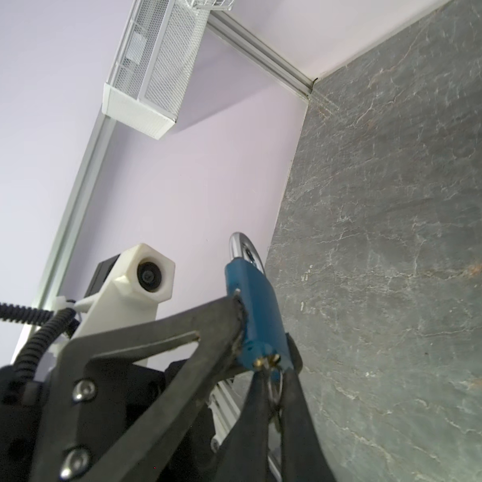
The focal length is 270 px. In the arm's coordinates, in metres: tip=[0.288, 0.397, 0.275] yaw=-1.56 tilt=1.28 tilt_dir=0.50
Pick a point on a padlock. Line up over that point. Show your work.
Padlock: pixel (255, 312)
Spot straight below the gripper: (270, 386)
Gap right in the image ≈ 0.002 m
Gap up in the image ≈ 0.023 m
Image right, in the arm's axes = (cos(yaw), sin(yaw)) = (cos(-1.56), sin(-1.56)) = (0.011, -1.000)
Image up, in the arm's axes = (-sin(yaw), cos(yaw)) = (1.000, 0.011)
Move = gap right × image right + gap up × image up = 0.002 × (0.011, -1.000) + 0.023 × (1.000, 0.011) = (0.023, -0.002) m
Goal = tip + move = (0.288, 0.397) + (0.023, -0.002) = (0.311, 0.395) m
Length of the move = √(0.023² + (-0.002)²) = 0.023 m
Lined up before the move (within 0.02 m)? 0.023 ≥ 0.02, so no
